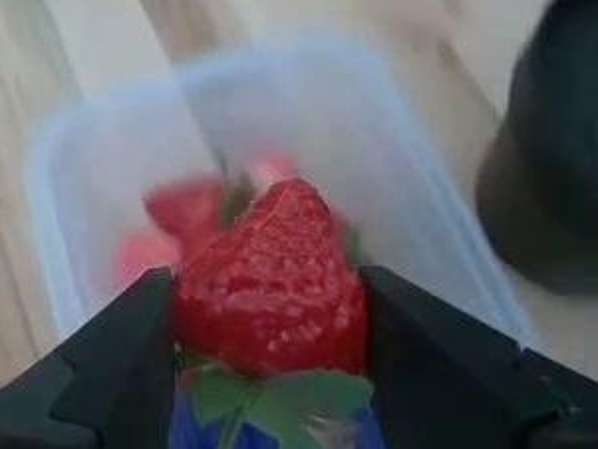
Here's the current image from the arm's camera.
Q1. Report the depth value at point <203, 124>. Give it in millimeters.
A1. Roughly 227 millimeters.

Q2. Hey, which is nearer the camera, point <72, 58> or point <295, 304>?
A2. Point <295, 304>.

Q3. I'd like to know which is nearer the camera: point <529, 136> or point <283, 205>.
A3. Point <283, 205>.

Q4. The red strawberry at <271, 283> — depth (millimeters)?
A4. Roughly 93 millimeters.

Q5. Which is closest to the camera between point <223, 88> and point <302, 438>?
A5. Point <302, 438>.

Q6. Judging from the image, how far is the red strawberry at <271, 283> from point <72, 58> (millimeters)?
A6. Roughly 246 millimeters.

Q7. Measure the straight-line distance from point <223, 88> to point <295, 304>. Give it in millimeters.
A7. Roughly 136 millimeters.

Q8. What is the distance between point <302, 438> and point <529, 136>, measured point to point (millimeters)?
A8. Roughly 144 millimeters.

